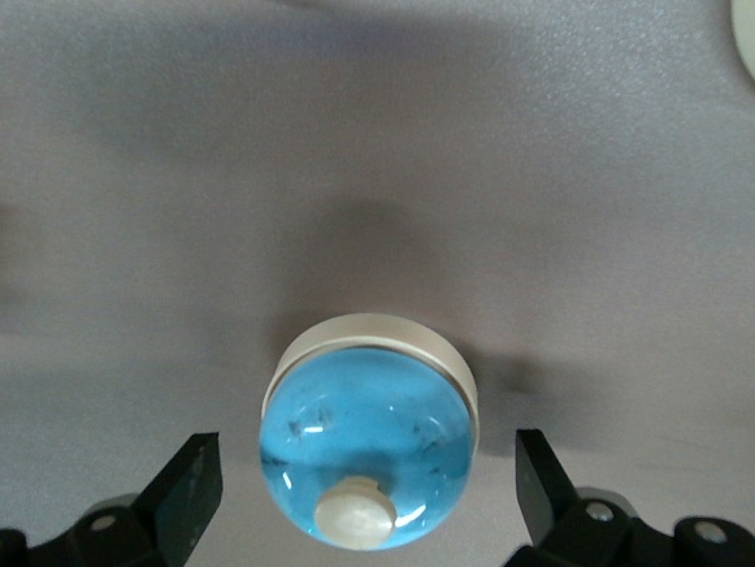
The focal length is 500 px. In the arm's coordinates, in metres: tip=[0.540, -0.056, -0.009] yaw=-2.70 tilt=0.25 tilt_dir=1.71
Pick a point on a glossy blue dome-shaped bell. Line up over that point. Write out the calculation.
Glossy blue dome-shaped bell: at (368, 444)
Going straight down, the gripper lands at: (367, 440)
Gap right in the image ~ 0.005 m
Gap up in the image ~ 0.029 m
Image right, in the arm's axes = (cos(yaw), sin(yaw)) = (cos(-2.70), sin(-2.70)) = (-0.904, -0.427)
Image up, in the arm's axes = (-sin(yaw), cos(yaw)) = (0.427, -0.904)
Move = gap right * image right + gap up * image up = 0.005 * (-0.904, -0.427) + 0.029 * (0.427, -0.904) = (0.008, -0.028) m
New position = tip + move = (0.540, -0.056) + (0.008, -0.028) = (0.548, -0.084) m
Length of the move = sqrt(0.008**2 + (-0.028)**2) = 0.029 m
Lined up already (within 0.02 m)? 0.029 >= 0.02, so no
